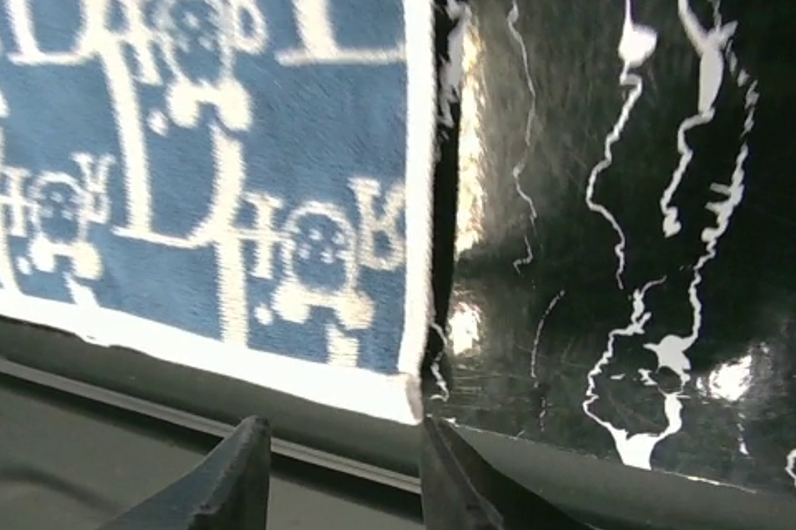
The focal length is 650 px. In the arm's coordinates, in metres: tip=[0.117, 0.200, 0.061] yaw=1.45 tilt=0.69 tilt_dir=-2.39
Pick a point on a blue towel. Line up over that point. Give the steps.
Blue towel: at (158, 152)
Spot straight below the gripper: (439, 353)
Error right in the image ~ -0.099 m
Error up in the image ~ 0.050 m
Image right, in the arm's axes = (cos(yaw), sin(yaw)) = (cos(1.45), sin(1.45)) = (0.121, 0.993)
Image up, in the arm's axes = (-sin(yaw), cos(yaw)) = (-0.993, 0.121)
Move = error right * image right + error up * image up = -0.099 * (0.121, 0.993) + 0.050 * (-0.993, 0.121) = (-0.062, -0.092) m
Goal = tip + move = (0.117, 0.200) + (-0.062, -0.092) = (0.055, 0.108) m
Distance to move = sqrt((-0.062)**2 + (-0.092)**2) = 0.111 m
Lined up already (within 0.02 m)? 0.111 >= 0.02, so no
